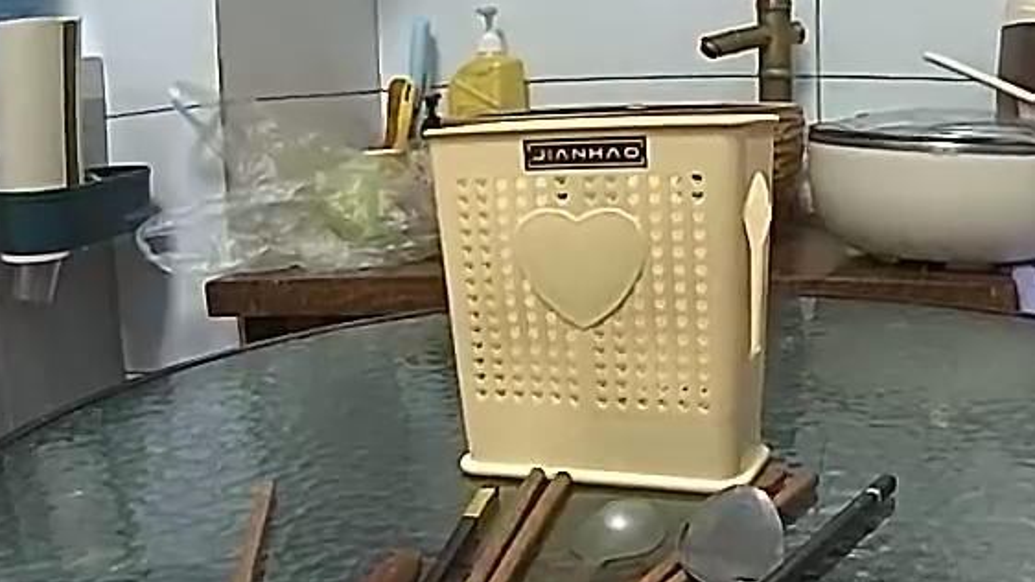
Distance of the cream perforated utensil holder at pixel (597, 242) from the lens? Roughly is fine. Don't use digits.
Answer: forty-six centimetres
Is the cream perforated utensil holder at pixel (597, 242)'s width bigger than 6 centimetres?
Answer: yes
